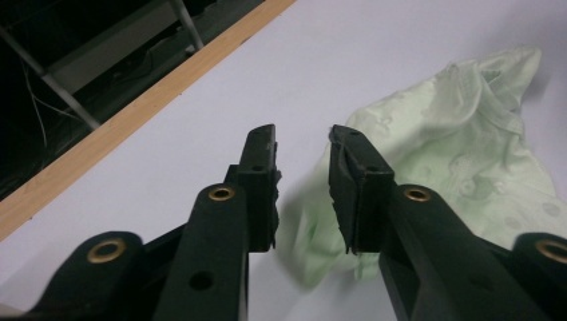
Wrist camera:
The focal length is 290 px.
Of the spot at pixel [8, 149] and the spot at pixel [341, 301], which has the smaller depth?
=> The spot at pixel [341, 301]
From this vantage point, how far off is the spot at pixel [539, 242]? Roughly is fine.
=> 6 cm
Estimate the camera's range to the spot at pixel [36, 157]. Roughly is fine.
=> 140 cm
